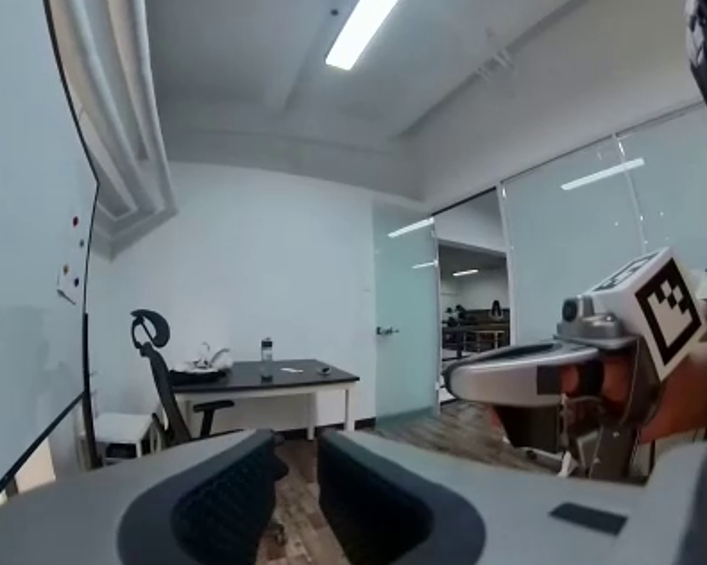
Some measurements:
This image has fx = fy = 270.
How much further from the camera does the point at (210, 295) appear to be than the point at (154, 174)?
0.65 m

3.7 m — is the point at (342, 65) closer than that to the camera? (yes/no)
Yes

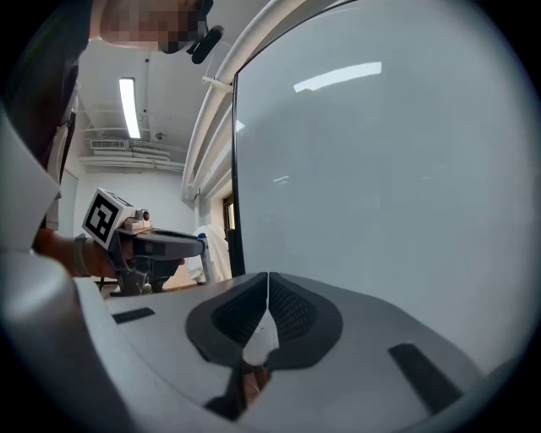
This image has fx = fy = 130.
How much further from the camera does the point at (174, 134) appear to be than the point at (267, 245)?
1.65 m

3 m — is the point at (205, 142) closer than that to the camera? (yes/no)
Yes

